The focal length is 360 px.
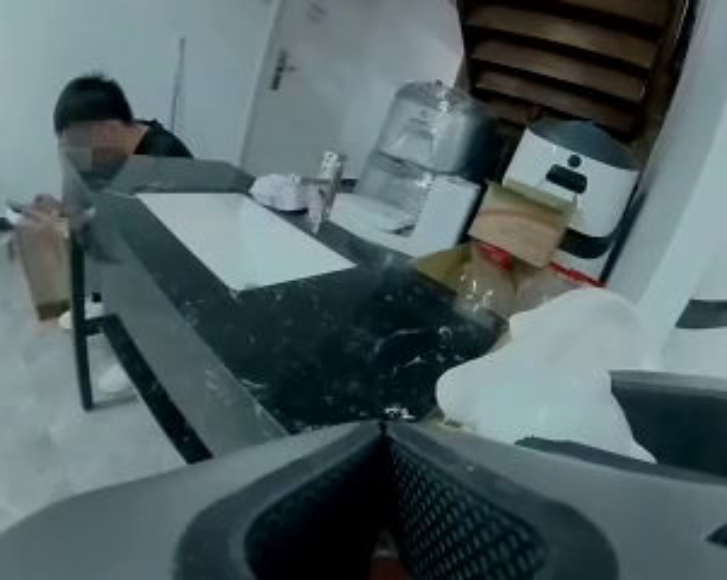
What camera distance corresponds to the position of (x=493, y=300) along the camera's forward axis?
119.6 cm

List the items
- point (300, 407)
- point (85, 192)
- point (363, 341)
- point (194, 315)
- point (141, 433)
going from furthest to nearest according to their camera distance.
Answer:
point (141, 433), point (85, 192), point (363, 341), point (194, 315), point (300, 407)

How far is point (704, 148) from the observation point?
595 mm

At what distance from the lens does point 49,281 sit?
4.633 ft

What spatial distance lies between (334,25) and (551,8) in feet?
6.202

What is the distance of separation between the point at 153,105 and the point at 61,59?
0.643 m

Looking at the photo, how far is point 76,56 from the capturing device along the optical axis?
149.9cm

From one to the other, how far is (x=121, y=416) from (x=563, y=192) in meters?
1.819

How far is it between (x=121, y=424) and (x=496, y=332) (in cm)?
121.3

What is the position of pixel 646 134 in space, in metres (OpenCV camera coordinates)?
(1.870, -0.988, 1.896)

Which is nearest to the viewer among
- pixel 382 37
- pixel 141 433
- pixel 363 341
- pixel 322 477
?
pixel 322 477

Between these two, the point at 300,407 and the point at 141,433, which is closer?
the point at 300,407

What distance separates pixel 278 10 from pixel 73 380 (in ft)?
8.924

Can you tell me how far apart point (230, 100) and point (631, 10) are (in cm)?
262.4

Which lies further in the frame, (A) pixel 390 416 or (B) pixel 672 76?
(B) pixel 672 76

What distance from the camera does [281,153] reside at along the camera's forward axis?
9.905 feet

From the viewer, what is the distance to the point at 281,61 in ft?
8.336

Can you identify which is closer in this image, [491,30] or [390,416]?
[390,416]

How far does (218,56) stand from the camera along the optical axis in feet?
7.065

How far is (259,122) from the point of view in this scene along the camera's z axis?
269.3cm

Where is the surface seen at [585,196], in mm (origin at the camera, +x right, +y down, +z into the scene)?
(866, -347, 1252)

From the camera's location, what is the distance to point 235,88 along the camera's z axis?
2.386 meters

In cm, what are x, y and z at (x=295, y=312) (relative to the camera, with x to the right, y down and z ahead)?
(-9.0, 3.1, 48.7)
